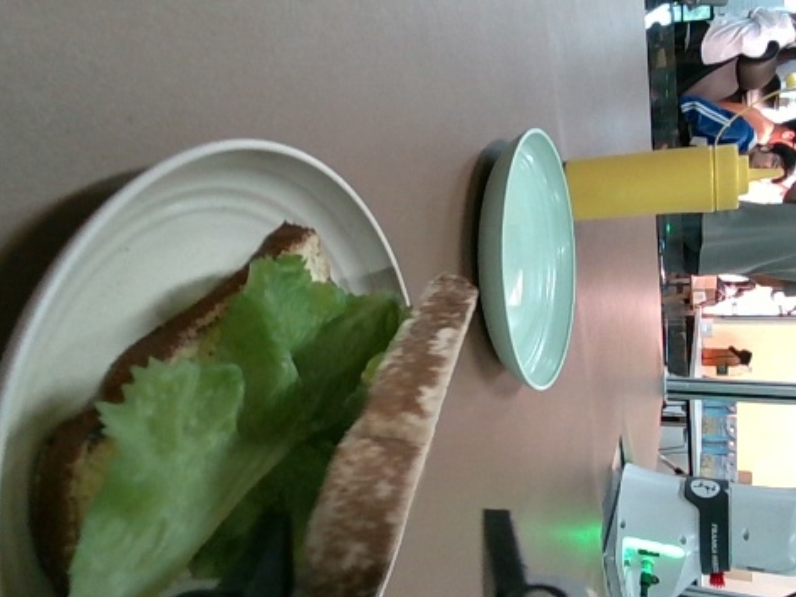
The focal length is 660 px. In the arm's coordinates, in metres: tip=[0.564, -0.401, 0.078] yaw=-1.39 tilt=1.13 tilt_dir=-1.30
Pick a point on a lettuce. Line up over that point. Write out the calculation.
Lettuce: pixel (206, 425)
Where the gripper would land: (144, 501)
Offset right in the image ~ -0.018 m, ignoring height (the point only appears right of the landing spot because of the viewpoint)
Offset up in the image ~ 0.030 m
Image right, in the arm's axes = (cos(yaw), sin(yaw)) = (cos(-1.39), sin(-1.39)) = (0.180, -0.984)
Image up, in the arm's axes = (-sin(yaw), cos(yaw)) = (0.984, 0.180)
Move = offset right * image right + offset up * image up = -0.018 * (0.180, -0.984) + 0.030 * (0.984, 0.180) = (0.026, 0.023) m
New position = tip + move = (0.564, -0.401) + (0.026, 0.023) = (0.590, -0.378) m
Distance to move = sqrt(0.026**2 + 0.023**2) = 0.035 m
Lined up already (within 0.02 m)? 0.035 >= 0.02, so no
